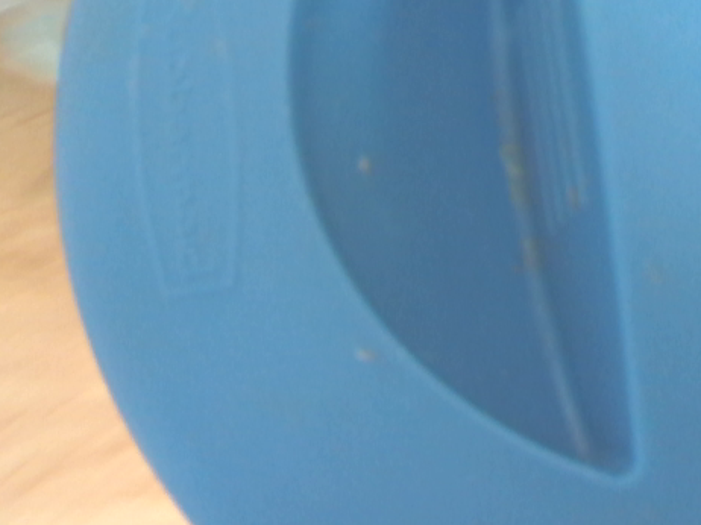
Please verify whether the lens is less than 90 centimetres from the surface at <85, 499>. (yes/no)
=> Yes.
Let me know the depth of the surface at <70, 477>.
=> 41 centimetres.
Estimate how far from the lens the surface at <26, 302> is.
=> 43 centimetres.
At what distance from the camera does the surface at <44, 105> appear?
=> 45 centimetres.
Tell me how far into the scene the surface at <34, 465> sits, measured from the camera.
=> 41 centimetres.
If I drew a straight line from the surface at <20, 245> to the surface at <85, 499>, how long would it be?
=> 12 centimetres.
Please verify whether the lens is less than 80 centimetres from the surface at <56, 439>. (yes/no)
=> Yes.
